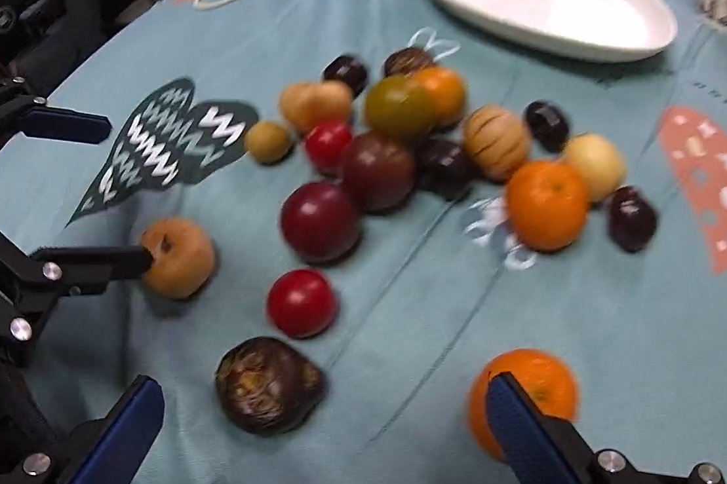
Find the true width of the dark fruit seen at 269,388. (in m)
0.046 m.

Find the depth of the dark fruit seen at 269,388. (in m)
0.160 m.

